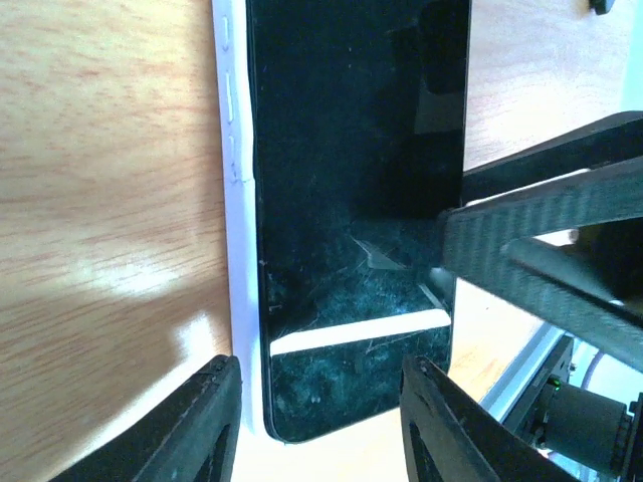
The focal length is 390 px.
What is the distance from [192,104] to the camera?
93mm

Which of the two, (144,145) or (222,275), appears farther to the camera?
(222,275)

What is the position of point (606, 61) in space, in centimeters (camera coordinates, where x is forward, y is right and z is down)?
(38.7, 28.6, -17.5)

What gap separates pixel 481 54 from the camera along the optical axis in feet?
0.640

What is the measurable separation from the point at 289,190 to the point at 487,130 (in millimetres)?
158

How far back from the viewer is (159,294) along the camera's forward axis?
9.5cm

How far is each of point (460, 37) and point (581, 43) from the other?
27.3 cm

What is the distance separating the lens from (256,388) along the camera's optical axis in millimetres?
109

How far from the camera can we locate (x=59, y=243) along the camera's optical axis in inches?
3.08

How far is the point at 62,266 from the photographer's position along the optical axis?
0.261 ft

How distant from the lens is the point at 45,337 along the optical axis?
0.079m

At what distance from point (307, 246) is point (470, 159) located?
0.135 m

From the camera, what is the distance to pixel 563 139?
132mm

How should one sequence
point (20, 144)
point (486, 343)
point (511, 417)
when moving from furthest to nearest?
point (511, 417) > point (486, 343) > point (20, 144)

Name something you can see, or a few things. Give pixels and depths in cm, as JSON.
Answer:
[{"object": "phone", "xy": [352, 201], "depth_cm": 11.3}, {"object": "white case", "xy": [233, 201], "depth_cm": 9.9}]

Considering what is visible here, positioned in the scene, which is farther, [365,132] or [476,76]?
[476,76]

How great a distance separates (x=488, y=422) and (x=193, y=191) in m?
0.079

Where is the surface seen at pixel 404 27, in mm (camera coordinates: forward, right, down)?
(113, 25, -61)
